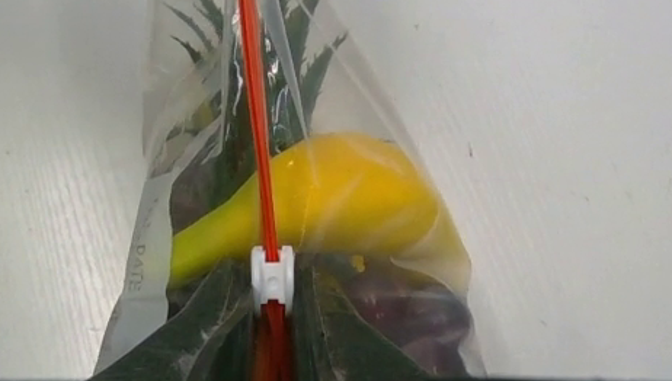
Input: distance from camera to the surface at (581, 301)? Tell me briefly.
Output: Looking through the camera, the surface at (581, 301) is about 37.1 cm away.
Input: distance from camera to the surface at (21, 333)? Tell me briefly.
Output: Looking through the camera, the surface at (21, 333) is about 34.2 cm away.
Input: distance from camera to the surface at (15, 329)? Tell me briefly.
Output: Looking through the camera, the surface at (15, 329) is about 34.2 cm away.
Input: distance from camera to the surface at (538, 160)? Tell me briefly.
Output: Looking through the camera, the surface at (538, 160) is about 39.4 cm away.
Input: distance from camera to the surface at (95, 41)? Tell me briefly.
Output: Looking through the camera, the surface at (95, 41) is about 39.6 cm away.
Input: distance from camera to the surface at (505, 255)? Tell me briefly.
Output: Looking through the camera, the surface at (505, 255) is about 37.6 cm away.
